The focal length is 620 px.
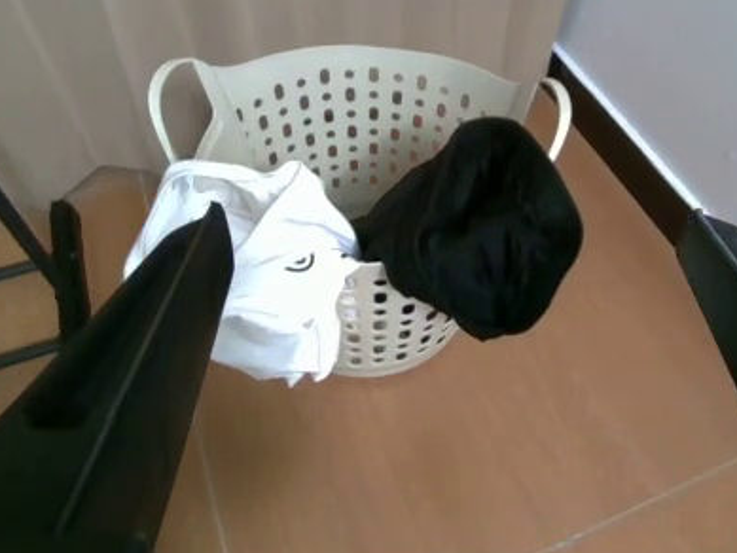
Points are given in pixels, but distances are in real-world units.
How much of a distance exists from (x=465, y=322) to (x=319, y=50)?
44.9 cm

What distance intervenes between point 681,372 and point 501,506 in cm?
35.8

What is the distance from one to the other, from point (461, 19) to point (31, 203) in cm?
80.6

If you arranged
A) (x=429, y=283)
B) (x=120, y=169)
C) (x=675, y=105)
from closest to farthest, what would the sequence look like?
(x=429, y=283) → (x=675, y=105) → (x=120, y=169)

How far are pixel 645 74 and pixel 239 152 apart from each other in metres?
0.68

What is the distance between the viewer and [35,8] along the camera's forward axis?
0.87 meters

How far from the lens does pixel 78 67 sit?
37.16 inches

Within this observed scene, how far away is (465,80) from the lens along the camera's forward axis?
82.2 centimetres

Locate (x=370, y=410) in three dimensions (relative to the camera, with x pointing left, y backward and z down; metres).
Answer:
(-0.004, -0.884, 0.189)

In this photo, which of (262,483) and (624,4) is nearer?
(262,483)

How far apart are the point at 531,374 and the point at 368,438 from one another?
0.26 metres

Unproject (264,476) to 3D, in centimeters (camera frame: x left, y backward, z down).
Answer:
(13.7, -83.6, 26.5)

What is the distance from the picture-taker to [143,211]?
1.10m

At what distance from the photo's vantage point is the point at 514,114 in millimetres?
759

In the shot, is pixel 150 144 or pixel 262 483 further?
pixel 150 144

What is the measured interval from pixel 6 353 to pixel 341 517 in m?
0.55

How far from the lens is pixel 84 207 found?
1.10 metres

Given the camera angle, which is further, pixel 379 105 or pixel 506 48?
pixel 506 48

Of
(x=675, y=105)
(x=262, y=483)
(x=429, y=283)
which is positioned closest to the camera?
(x=429, y=283)

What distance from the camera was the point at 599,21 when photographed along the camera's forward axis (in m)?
1.06

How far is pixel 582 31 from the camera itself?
43.91 inches

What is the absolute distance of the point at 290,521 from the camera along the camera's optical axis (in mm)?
802

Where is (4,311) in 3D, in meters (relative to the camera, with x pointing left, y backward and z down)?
(0.559, -0.989, 0.054)
